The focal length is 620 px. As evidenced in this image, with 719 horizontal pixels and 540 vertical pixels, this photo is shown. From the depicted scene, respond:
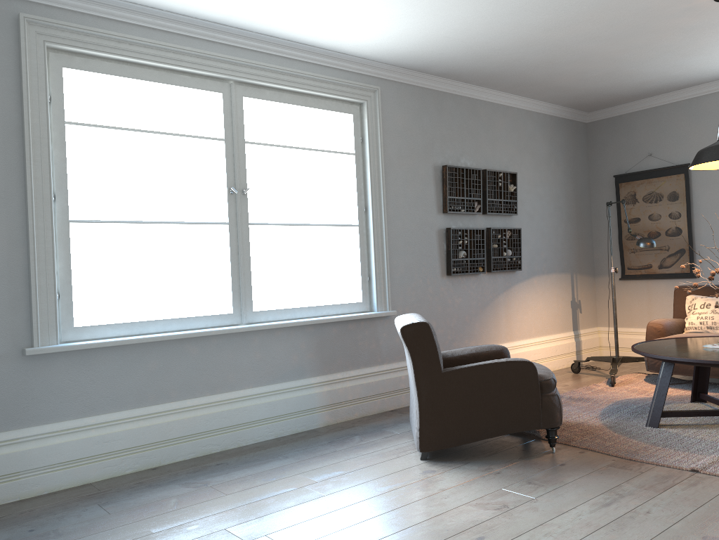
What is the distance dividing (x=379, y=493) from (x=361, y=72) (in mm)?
3211

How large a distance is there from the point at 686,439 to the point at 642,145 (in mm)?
3809

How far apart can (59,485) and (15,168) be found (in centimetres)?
171

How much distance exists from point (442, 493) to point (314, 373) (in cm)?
168

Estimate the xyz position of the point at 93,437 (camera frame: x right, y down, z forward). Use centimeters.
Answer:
(-148, 95, 346)

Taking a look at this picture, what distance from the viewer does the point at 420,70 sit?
517 cm

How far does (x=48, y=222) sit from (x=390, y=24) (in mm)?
2480

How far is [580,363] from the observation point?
6.07 meters

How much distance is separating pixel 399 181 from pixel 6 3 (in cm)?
294

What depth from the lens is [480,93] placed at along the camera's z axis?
5.78 m

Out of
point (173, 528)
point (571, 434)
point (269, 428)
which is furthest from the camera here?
point (269, 428)

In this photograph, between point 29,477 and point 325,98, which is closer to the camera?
point 29,477

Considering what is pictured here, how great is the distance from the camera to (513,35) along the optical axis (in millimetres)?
4490

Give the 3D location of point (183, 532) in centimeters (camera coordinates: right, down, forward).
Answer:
(-76, 115, 269)

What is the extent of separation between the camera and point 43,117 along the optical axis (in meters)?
3.39

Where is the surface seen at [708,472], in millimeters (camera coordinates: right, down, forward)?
(1725, 1022, 3081)

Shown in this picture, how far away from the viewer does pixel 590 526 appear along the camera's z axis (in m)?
2.55

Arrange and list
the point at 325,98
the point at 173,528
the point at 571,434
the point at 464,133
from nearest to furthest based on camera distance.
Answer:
the point at 173,528
the point at 571,434
the point at 325,98
the point at 464,133

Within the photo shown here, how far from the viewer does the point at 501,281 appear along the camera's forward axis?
19.4ft

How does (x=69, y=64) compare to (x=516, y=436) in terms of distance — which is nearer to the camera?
(x=69, y=64)

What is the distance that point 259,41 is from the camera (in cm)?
427

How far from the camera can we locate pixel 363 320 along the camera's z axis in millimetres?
4806

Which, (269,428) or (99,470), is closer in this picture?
(99,470)
